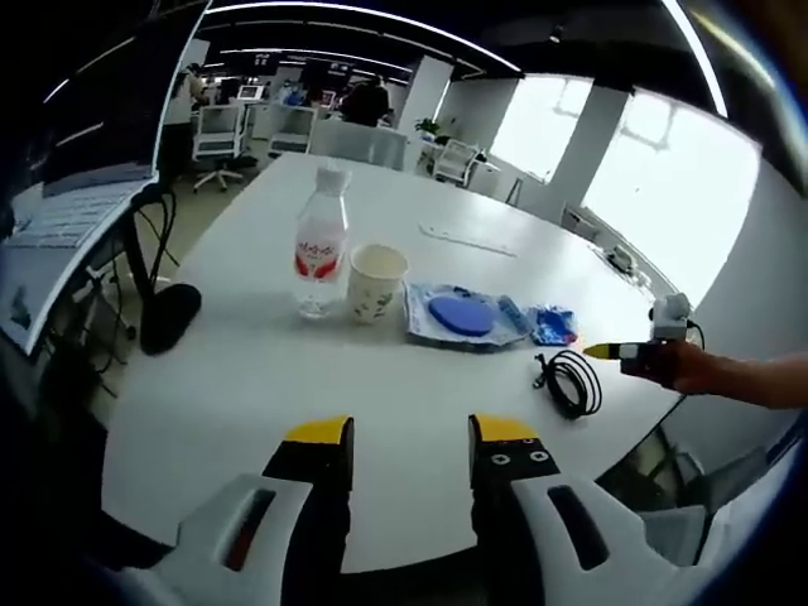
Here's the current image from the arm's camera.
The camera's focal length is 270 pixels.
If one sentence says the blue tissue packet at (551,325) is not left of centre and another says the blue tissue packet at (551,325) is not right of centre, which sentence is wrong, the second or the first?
the second
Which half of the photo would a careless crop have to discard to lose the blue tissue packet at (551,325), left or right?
right
